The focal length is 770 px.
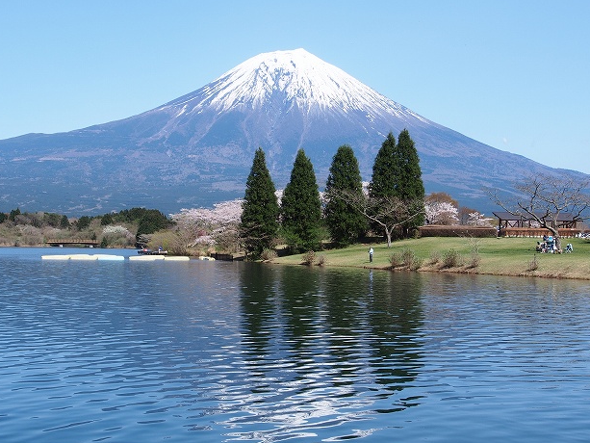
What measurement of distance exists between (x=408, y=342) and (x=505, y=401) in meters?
8.36

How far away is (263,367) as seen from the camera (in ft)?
64.8

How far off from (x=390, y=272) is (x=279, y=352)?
148 ft

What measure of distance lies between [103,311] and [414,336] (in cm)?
1391

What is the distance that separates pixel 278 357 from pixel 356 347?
3.04 m

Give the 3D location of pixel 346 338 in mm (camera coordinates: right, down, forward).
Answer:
(1693, 3820, 25043)

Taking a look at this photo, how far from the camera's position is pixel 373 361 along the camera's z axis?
20.7 metres

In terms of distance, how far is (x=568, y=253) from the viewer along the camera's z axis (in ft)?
215

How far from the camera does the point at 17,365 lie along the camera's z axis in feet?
63.7

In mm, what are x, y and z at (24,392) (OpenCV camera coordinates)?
(-5823, 3681, 16239)

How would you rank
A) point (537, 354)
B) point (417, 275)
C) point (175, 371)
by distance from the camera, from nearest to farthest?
point (175, 371) → point (537, 354) → point (417, 275)

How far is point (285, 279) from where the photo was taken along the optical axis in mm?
55204

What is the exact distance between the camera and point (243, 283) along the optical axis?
168 feet

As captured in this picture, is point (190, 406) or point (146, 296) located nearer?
point (190, 406)

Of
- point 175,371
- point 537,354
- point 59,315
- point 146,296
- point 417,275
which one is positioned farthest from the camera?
point 417,275

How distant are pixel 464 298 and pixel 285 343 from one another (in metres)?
18.9

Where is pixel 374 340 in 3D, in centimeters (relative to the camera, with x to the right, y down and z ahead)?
(257, 383, 2473)

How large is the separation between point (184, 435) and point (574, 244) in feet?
230

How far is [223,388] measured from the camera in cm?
1706

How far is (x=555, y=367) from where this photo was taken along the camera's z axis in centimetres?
2032

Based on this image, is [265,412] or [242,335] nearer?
[265,412]

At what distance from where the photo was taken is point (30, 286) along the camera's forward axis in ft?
153

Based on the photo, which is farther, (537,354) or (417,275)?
(417,275)
